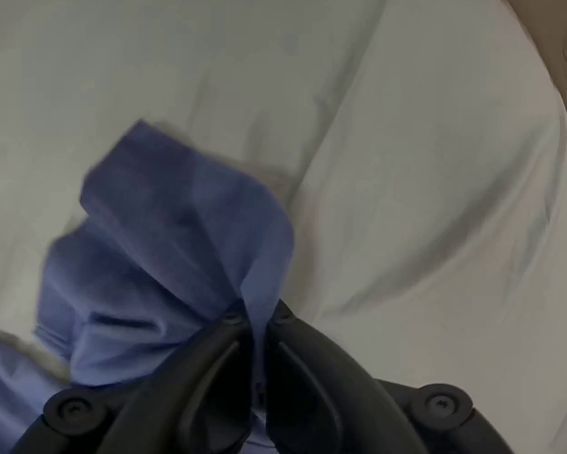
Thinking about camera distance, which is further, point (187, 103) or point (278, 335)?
point (187, 103)

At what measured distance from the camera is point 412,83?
0.473ft

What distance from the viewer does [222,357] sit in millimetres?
74

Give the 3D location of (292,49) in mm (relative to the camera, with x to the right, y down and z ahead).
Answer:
(8, -107, 133)

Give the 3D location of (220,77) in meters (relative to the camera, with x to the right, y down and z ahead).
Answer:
(-0.034, -0.082, 0.123)

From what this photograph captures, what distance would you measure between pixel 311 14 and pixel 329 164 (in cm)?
11.8

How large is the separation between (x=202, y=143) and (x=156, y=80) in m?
0.053

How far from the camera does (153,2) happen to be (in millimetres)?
125

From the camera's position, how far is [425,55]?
0.499 ft

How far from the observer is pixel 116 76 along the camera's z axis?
0.114 metres

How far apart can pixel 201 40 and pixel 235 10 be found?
0.038 m

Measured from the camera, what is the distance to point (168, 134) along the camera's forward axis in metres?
0.115

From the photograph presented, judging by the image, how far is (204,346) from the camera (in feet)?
0.247

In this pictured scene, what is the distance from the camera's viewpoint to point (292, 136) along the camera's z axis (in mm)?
124

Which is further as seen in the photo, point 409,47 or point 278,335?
point 409,47

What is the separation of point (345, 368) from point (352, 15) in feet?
0.711

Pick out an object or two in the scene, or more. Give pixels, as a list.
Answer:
- sleeve [167, 224]

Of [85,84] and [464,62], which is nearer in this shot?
[85,84]
